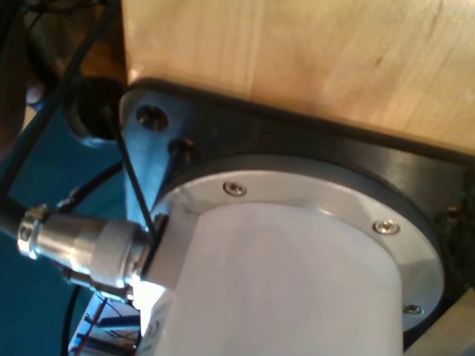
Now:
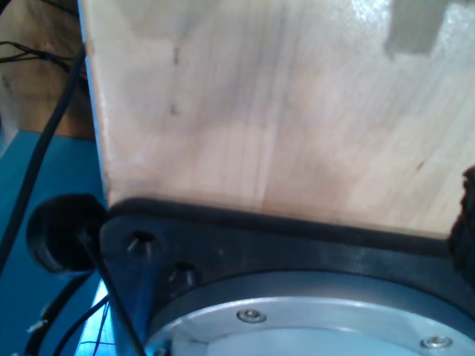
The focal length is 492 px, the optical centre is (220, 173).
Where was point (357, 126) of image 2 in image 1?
[327, 19]
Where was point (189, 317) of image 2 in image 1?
[185, 186]
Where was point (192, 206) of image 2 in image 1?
[194, 88]
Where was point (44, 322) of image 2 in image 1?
[71, 200]
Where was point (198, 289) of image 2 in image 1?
[195, 167]
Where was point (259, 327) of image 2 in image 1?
[241, 200]
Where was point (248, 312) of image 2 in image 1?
[232, 185]
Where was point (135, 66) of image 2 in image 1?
out of view
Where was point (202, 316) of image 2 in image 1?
[195, 186]
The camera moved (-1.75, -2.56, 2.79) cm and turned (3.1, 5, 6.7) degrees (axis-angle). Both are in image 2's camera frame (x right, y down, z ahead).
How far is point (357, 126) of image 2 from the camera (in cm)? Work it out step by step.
In image 1: (327, 19)
Lens distortion: small
With the camera's turn undone = (327, 19) rotated by (-3.1, -5, -6.7) degrees = (265, 41)
Shift in x = 265 - 357 = -92 px
Pixels from centre = 265 - 220 = 45 px
Depth = (focal length · move right - pixels from centre · move ahead) / shift = (492 · (-1.75) - 45 · 2.79) / (-92) = (-861 - 125.55) / (-92) = -986.55 / (-92) = 10.7 cm
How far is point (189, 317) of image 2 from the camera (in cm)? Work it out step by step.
In image 1: (185, 186)
Lens distortion: small
With the camera's turn undone = (185, 186) rotated by (-3.1, -5, -6.7) degrees = (145, 220)
Shift in y = 220 - 317 = -97 px
Pixels from centre = 220 - 173 = 47 px
Depth = (focal length · move down - pixels from centre · move ahead) / shift = (492 · (-2.56) - 47 · 2.79) / (-97) = (-1259.52 - 131.13) / (-97) = -1390.65 / (-97) = 14.3 cm
